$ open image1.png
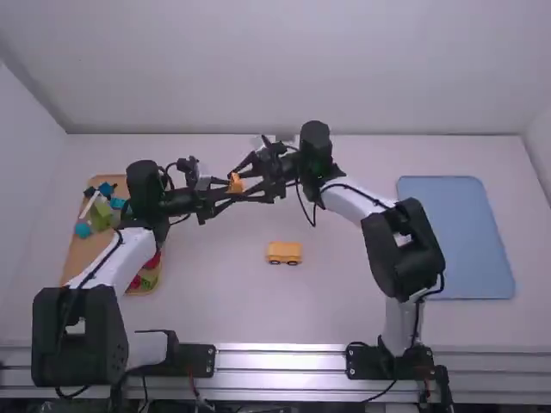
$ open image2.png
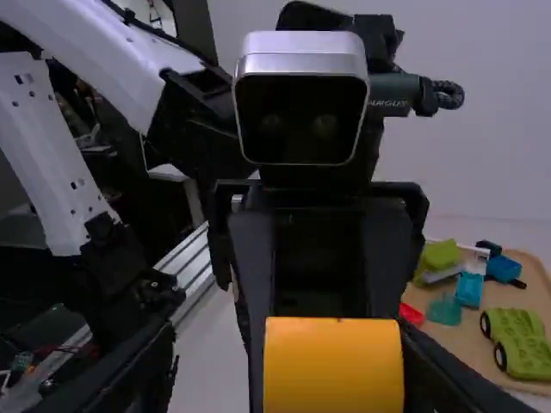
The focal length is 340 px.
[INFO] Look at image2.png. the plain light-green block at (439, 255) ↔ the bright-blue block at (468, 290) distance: 6.0 cm
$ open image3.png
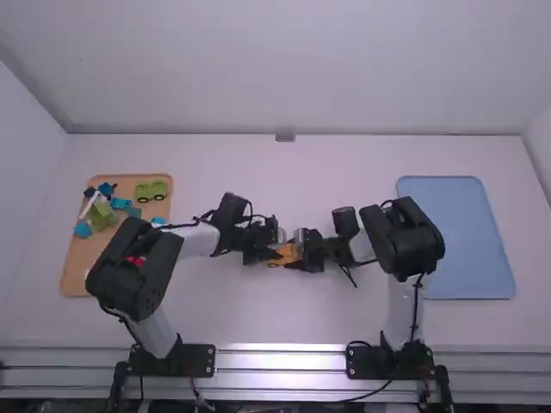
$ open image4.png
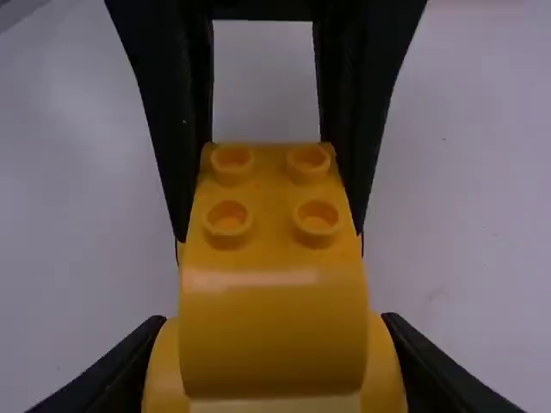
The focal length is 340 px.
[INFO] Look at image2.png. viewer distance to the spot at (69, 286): 36.9 cm
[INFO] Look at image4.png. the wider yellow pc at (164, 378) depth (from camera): 6.5 cm
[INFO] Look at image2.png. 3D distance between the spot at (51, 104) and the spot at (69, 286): 19.2 cm
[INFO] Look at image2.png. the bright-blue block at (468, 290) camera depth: 46.7 cm
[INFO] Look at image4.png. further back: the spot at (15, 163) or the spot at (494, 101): the spot at (494, 101)
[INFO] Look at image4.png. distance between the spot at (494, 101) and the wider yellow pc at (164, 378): 23.7 cm
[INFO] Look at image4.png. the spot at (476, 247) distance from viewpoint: 13.4 cm
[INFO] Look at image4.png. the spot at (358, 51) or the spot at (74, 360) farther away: the spot at (74, 360)
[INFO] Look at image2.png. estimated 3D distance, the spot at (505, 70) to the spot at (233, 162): 57.1 cm
